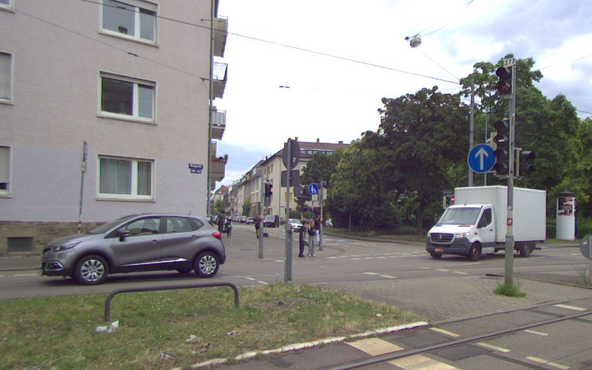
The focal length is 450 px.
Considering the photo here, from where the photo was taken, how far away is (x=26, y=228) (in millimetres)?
15274

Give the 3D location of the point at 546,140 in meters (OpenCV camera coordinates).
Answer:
(16.40, -2.78, 28.58)

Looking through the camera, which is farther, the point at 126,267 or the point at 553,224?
the point at 553,224

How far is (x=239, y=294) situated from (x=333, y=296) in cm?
167

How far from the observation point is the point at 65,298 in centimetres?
702

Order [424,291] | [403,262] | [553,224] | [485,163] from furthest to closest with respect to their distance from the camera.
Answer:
[553,224] → [403,262] → [485,163] → [424,291]

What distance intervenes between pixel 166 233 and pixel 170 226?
0.80 ft

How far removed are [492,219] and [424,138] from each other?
592 inches

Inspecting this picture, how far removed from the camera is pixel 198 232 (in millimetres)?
11139

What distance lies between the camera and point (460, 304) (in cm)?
739

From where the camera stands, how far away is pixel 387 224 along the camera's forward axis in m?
41.0

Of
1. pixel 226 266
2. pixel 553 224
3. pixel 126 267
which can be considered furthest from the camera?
pixel 553 224

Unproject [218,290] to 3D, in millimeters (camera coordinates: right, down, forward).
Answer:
(-1387, 1814, 7964)

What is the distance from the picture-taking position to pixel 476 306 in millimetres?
7333

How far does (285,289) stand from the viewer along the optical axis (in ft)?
27.6

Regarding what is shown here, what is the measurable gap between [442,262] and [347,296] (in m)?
8.06

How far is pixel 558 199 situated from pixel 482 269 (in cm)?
3015

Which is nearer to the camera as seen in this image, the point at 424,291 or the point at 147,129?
the point at 424,291

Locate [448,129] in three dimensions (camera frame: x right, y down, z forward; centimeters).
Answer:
(1082, -381, 3138)

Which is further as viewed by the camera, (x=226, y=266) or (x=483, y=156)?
(x=226, y=266)

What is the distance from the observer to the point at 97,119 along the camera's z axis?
16632mm

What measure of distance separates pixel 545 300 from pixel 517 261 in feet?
26.6

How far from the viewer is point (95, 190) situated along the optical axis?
1660 centimetres
